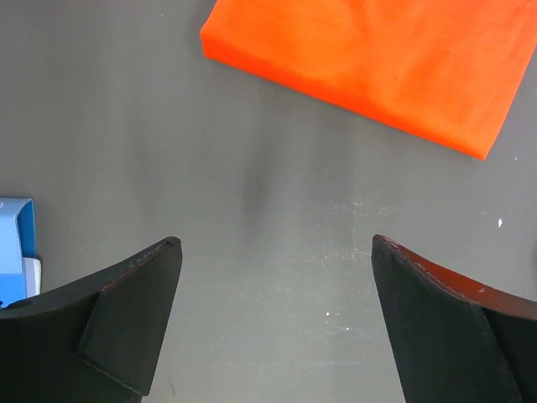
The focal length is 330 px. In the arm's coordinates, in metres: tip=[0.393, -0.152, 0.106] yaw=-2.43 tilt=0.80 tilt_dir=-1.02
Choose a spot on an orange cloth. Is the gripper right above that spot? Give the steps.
Orange cloth: at (433, 69)
Going straight down, the gripper lands at: (257, 218)
Offset right in the image ≈ 0.111 m
Offset up in the image ≈ 0.097 m
Image right, in the arm's axes = (cos(yaw), sin(yaw)) = (cos(-2.43), sin(-2.43)) = (-0.757, -0.653)
Image up, in the arm's axes = (-sin(yaw), cos(yaw)) = (0.653, -0.757)
Move = offset right × image right + offset up × image up = 0.111 × (-0.757, -0.653) + 0.097 × (0.653, -0.757) = (-0.021, -0.146) m
New position = tip + move = (0.393, -0.152) + (-0.021, -0.146) = (0.372, -0.298) m
Distance to move = √((-0.021)² + (-0.146)²) = 0.148 m
Lined up (within 0.02 m)? 0.148 ≥ 0.02, so no
